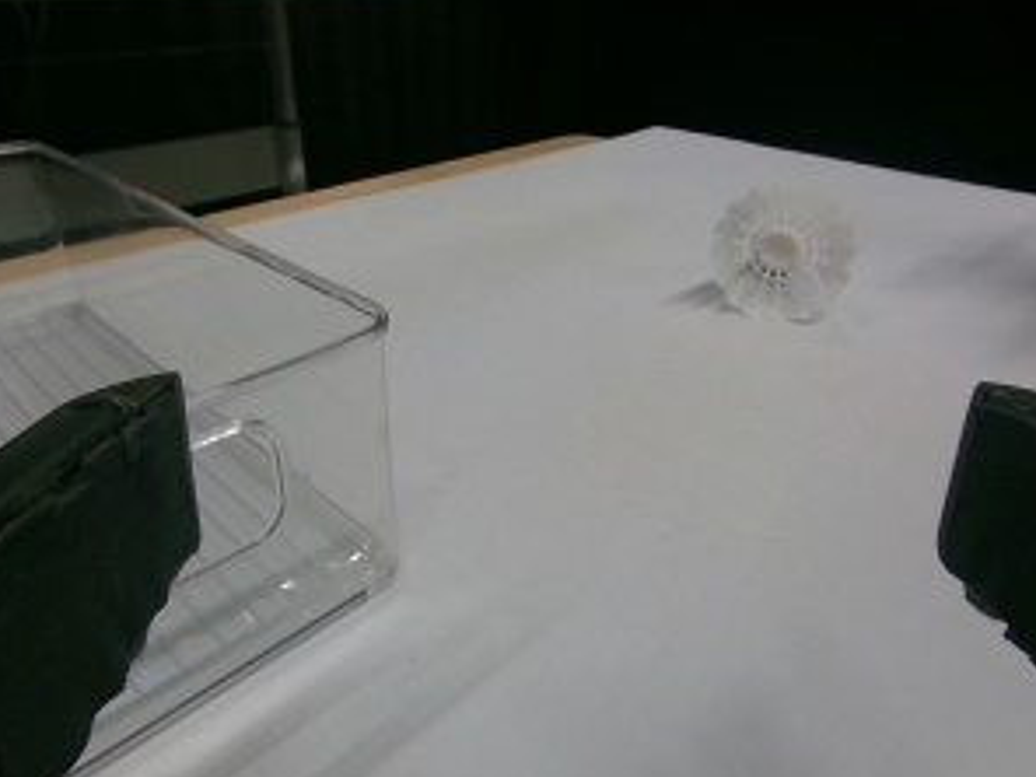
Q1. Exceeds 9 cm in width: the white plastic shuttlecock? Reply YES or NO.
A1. NO

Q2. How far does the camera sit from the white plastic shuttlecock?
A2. about 36.2 cm

